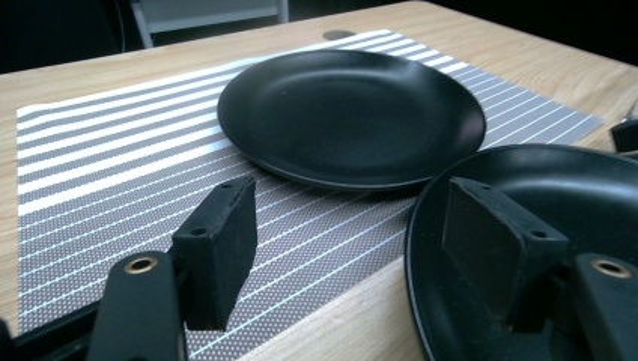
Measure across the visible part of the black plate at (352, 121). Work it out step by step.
Actual size ≈ 20.0 cm
Opposite edges: (218, 112), (484, 128)
Size in pixels = √((484 - 218)² + (128 - 112)²) = 266 px
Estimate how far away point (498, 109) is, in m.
0.318
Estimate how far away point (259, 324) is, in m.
0.158
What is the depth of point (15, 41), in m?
1.344
